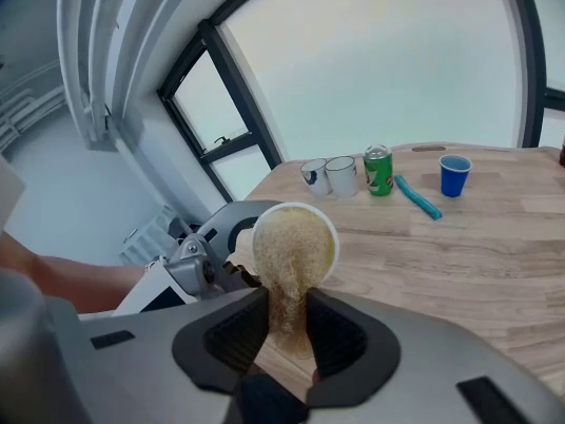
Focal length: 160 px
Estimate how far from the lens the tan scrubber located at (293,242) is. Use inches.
4.1 inches.

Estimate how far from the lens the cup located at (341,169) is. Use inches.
14.0 inches.

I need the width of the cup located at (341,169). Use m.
0.065 metres.

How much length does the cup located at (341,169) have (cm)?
11.0 centimetres.

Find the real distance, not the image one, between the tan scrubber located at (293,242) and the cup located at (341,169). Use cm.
30.2 centimetres.

